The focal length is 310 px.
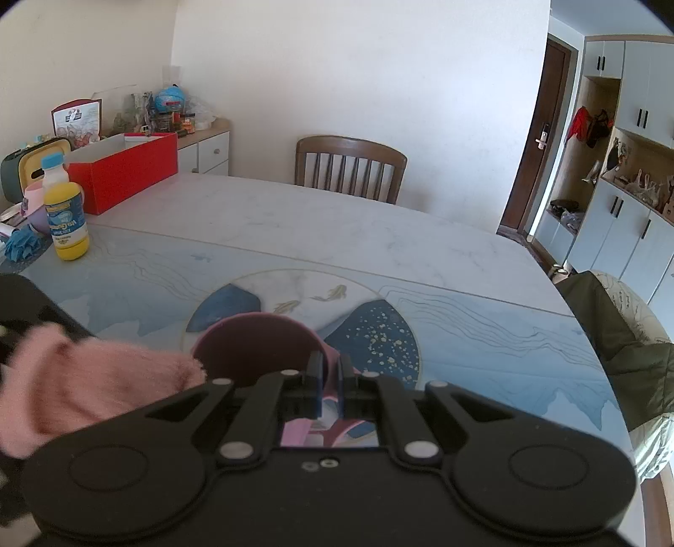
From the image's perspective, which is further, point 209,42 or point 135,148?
point 209,42

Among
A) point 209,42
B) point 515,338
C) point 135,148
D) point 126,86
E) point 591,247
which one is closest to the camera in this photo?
point 515,338

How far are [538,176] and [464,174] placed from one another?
78.00 inches

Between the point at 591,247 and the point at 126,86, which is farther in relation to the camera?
the point at 591,247

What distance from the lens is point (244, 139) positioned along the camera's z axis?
49.06 inches

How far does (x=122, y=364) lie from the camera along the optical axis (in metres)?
0.107

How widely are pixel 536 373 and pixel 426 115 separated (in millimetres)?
1146

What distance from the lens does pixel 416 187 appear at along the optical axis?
129.9 centimetres

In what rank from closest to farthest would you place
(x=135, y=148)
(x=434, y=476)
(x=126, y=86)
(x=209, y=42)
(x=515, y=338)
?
(x=434, y=476) → (x=515, y=338) → (x=135, y=148) → (x=126, y=86) → (x=209, y=42)

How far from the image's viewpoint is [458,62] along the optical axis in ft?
3.088

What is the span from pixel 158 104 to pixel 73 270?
1.047m

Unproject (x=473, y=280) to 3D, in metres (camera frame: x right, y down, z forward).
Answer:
(0.226, -0.015, 0.466)

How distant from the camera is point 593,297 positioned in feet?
1.793

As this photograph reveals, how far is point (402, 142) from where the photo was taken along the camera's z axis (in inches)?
46.86

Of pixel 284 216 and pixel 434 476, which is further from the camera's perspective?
pixel 284 216

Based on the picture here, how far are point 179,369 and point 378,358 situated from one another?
8.87 inches

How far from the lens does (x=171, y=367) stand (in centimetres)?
11.9

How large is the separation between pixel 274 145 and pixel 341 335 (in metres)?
1.173

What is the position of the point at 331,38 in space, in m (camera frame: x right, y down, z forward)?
(0.000, -1.002, 0.953)

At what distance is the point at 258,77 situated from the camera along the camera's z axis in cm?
107.7

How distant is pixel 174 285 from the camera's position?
35.5cm

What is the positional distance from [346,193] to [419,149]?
0.378 m

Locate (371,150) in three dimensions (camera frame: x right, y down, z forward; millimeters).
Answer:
(163, -565, 1182)
